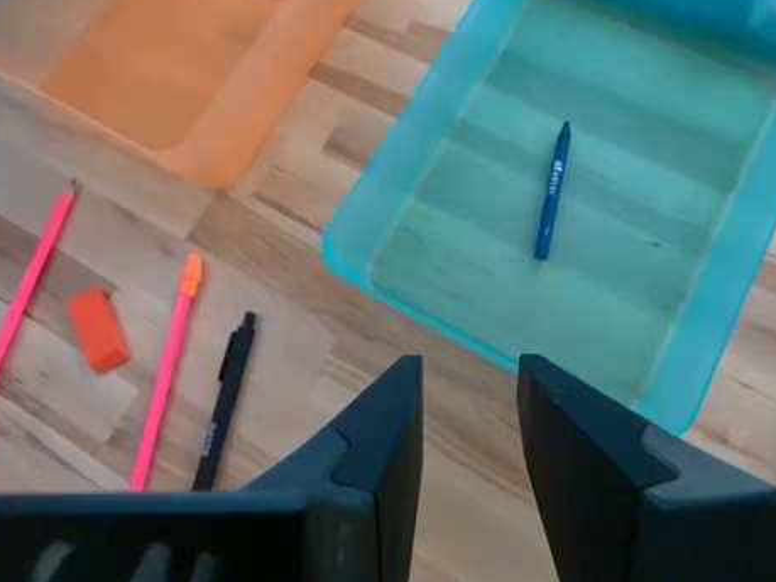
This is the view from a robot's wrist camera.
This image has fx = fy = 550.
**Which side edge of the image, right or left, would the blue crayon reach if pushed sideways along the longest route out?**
left

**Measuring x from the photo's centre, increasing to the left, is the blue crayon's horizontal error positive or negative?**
negative

